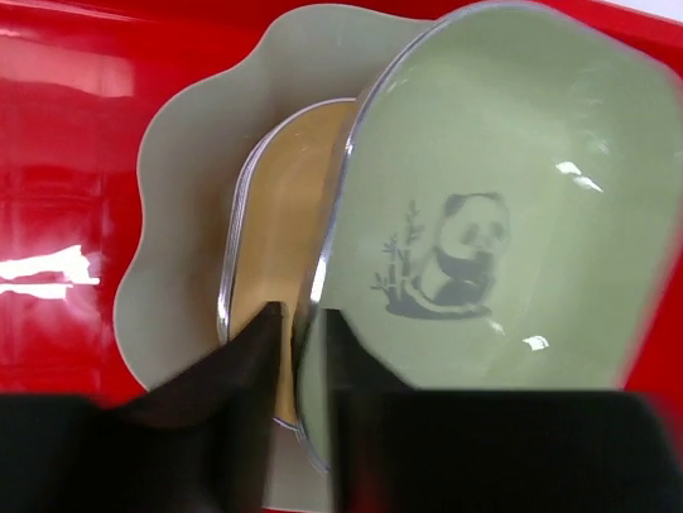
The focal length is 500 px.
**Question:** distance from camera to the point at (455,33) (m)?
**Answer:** The z-distance from the camera to the point at (455,33) is 0.150 m.

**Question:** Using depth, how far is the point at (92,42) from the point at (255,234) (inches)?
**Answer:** The 3D distance between the point at (92,42) and the point at (255,234) comes to 4.8 in.

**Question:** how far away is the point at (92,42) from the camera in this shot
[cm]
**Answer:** The camera sees the point at (92,42) at a depth of 22.2 cm.

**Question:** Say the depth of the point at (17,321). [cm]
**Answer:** In this image, the depth of the point at (17,321) is roughly 21.9 cm.

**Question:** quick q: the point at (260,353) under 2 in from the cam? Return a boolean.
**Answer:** False

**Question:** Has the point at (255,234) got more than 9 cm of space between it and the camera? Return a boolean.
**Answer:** True

